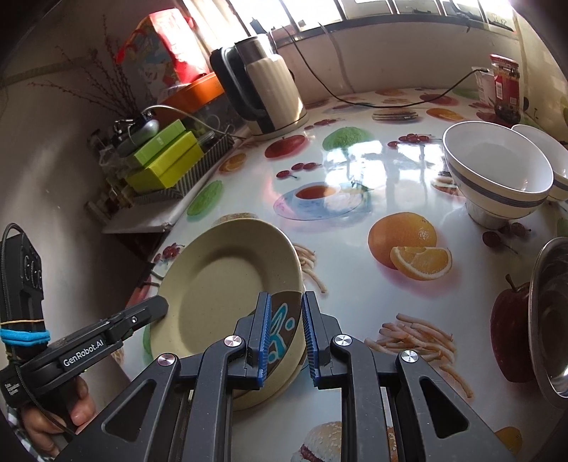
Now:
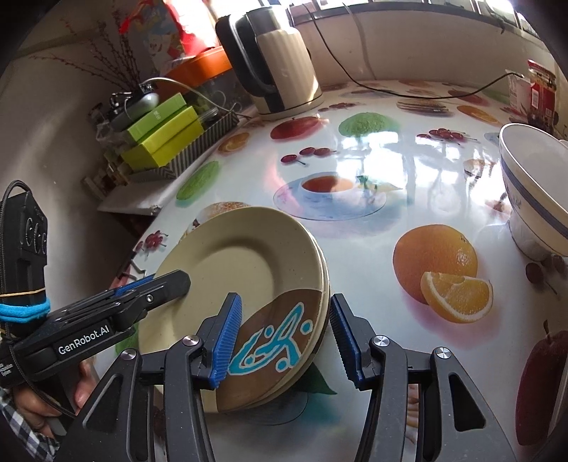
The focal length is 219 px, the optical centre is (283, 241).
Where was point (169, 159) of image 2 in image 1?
[176, 180]
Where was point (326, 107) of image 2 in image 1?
[311, 125]
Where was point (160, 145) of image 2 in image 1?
[166, 168]
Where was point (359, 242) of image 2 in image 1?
[342, 232]
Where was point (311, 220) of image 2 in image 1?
[304, 220]
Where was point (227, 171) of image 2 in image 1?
[229, 189]
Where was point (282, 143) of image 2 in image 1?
[275, 160]
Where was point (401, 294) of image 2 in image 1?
[376, 265]
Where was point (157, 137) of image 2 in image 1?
[162, 161]
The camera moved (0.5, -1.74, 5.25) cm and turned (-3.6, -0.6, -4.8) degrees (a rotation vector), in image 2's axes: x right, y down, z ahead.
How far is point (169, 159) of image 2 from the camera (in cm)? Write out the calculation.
Match in image 1: (176, 180)
Lens distortion: too large to triangulate
Depth by eye ≈ 40.0 cm
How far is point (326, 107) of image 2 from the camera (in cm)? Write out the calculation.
Match in image 1: (311, 125)
Lens distortion: too large to triangulate
Depth by eye ≈ 34.3 cm
